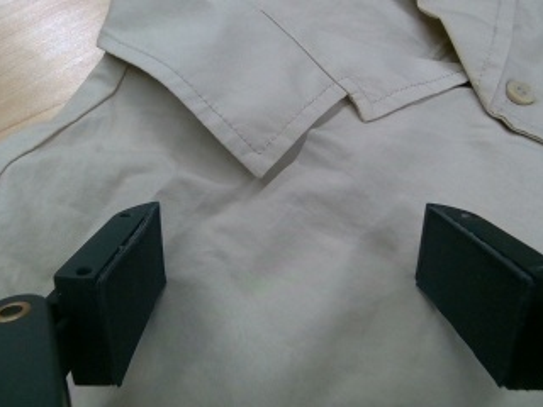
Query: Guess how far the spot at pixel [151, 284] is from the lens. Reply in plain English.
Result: The distance between the lens and the spot at pixel [151, 284] is 82 mm.
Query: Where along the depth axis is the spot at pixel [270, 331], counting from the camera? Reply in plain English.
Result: Measured from the camera, the spot at pixel [270, 331] is 93 mm away.
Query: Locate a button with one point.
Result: [520, 92]
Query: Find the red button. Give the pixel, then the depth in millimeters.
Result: No red button in view, so I can't say.
